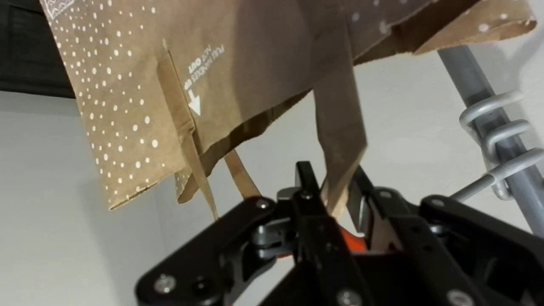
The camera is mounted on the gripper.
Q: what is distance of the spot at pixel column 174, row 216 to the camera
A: 47.2 inches
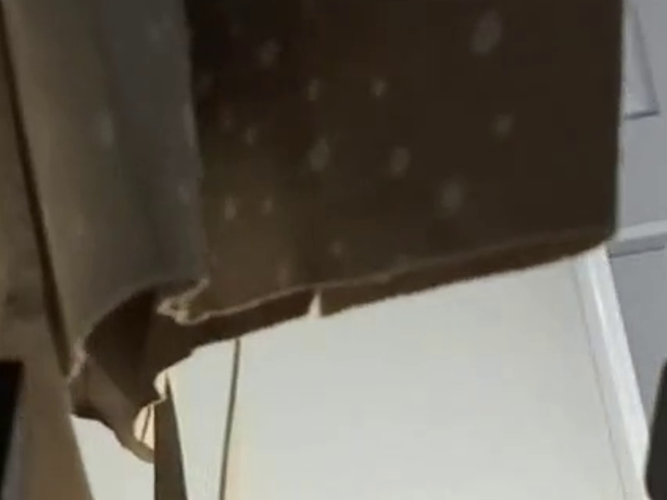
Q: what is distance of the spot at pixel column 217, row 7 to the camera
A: 7.2 inches
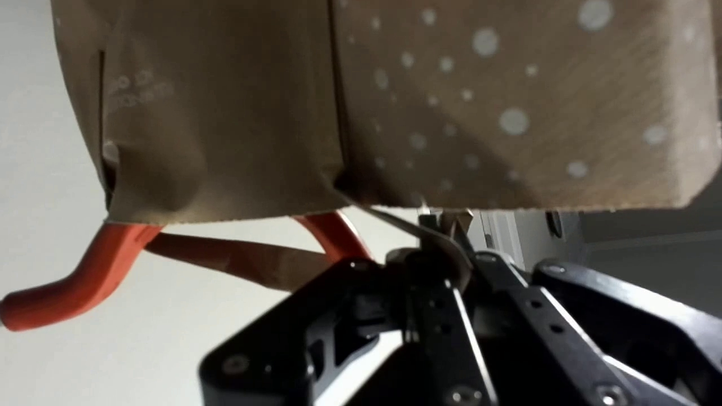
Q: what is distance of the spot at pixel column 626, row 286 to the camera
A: 4.5 inches
